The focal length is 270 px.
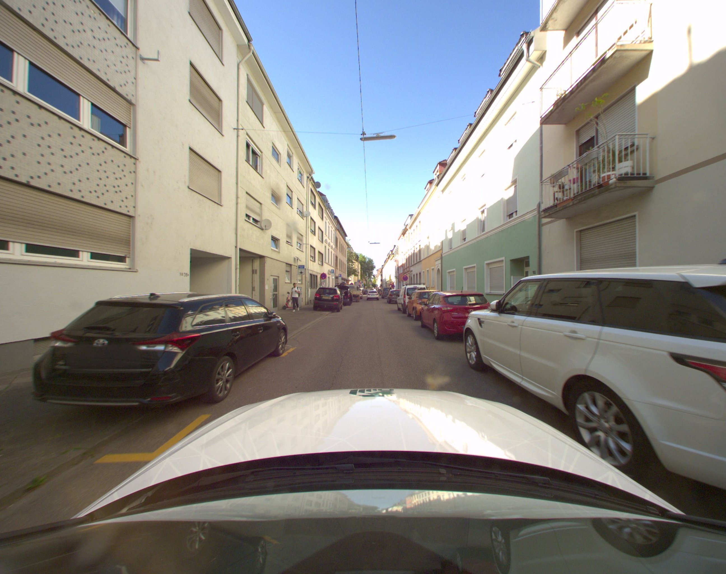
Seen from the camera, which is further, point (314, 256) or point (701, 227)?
point (314, 256)

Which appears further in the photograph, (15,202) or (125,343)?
(15,202)

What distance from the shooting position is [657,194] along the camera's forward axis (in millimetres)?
5726

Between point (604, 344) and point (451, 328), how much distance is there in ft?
18.1

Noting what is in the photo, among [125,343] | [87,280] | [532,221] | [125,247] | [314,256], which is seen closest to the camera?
[125,343]

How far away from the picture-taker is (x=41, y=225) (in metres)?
4.99

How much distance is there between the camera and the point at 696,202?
16.5 feet

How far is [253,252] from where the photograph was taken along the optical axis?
13877mm

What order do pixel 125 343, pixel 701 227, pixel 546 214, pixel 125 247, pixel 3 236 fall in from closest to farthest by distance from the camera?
pixel 125 343, pixel 3 236, pixel 701 227, pixel 125 247, pixel 546 214

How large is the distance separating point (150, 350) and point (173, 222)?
21.9ft

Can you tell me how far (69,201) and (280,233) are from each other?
12.5m

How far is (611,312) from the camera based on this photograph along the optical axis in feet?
7.62

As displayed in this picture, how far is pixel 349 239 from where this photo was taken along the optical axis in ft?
223

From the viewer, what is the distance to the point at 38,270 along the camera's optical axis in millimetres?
4873

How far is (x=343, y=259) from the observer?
5670 cm

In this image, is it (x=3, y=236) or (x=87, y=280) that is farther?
(x=87, y=280)

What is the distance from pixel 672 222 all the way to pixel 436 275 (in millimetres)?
19483

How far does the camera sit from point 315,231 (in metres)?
28.9

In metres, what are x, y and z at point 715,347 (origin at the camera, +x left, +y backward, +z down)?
(-2.10, -1.64, 0.37)

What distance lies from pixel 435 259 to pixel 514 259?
1330cm

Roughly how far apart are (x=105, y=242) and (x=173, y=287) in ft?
7.41

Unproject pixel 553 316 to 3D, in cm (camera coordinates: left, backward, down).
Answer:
(-203, -297, 33)

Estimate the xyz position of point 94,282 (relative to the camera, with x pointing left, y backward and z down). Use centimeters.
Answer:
(590, -586, -7)
